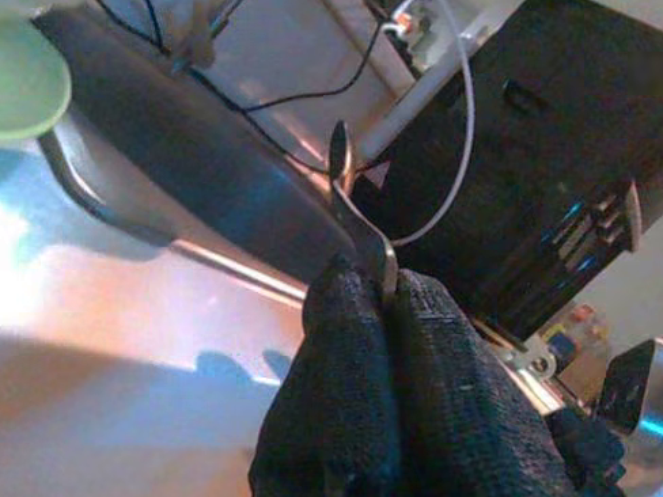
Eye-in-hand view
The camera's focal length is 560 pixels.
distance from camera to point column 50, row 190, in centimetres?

Point column 50, row 190 sits about 19.5 centimetres away.

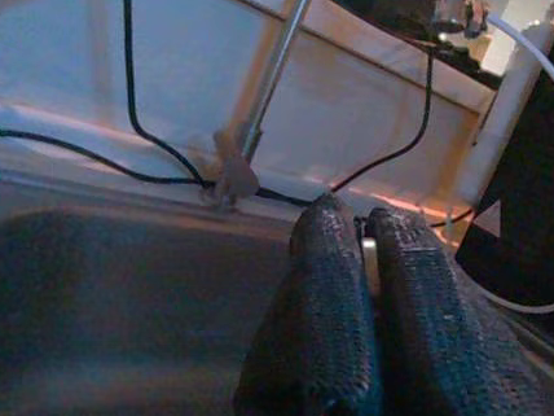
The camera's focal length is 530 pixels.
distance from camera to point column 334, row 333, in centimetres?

Point column 334, row 333 sits about 6.2 centimetres away.

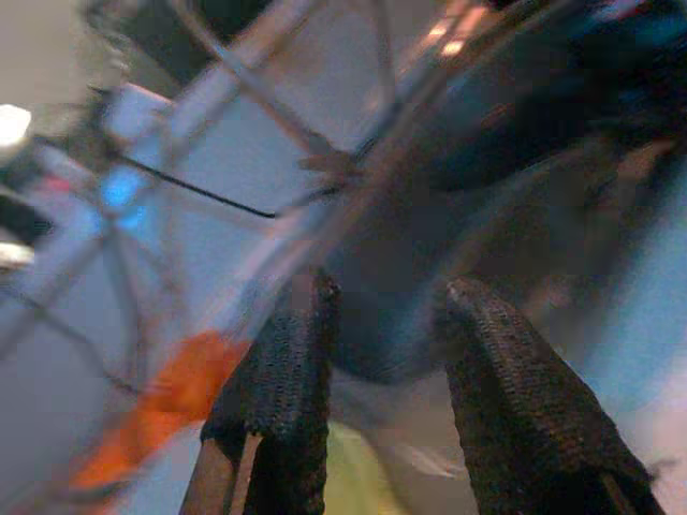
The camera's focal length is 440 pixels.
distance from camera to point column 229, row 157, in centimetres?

Point column 229, row 157 sits about 56.7 centimetres away.

